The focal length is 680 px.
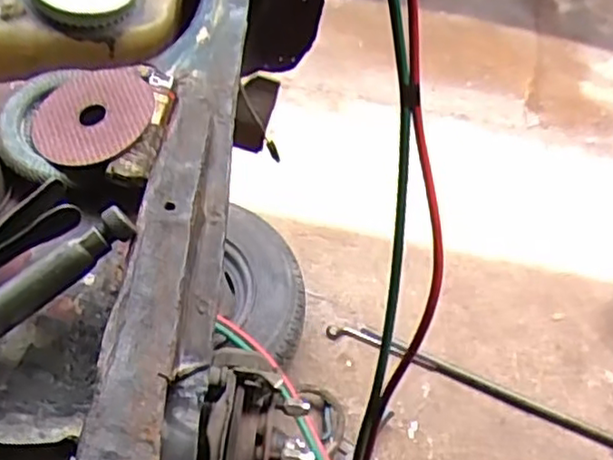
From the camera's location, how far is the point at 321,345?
58.55 inches

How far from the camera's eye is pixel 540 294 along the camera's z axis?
1.687 m

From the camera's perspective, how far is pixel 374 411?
2.989 feet

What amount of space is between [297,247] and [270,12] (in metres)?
0.889

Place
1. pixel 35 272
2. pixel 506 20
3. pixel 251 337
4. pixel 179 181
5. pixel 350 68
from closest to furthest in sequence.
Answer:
pixel 35 272 → pixel 179 181 → pixel 251 337 → pixel 350 68 → pixel 506 20

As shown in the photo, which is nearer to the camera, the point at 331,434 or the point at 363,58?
the point at 331,434

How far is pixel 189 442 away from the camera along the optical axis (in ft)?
1.051

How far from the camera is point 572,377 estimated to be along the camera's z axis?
1529 mm

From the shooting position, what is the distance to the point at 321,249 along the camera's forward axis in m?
1.654

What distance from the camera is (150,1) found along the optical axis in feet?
1.591

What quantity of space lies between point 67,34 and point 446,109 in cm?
169.7

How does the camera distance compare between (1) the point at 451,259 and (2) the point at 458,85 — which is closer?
(1) the point at 451,259

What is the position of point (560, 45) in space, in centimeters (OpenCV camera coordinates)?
(90.5, -65.5, 243.6)

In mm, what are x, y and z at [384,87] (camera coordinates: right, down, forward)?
(234, -430, 2063)

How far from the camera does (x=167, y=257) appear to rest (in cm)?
32.9

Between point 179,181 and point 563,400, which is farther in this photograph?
point 563,400

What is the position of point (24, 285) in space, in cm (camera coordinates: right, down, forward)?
(-13.0, 2.6, 31.5)

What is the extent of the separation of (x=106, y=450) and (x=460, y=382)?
1.300 metres

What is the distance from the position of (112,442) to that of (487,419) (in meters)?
1.284

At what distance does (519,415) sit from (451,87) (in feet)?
3.387

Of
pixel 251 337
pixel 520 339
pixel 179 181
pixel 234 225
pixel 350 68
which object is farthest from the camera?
pixel 350 68

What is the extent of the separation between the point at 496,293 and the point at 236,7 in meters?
1.338

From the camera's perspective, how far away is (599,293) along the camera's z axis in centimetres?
174.1
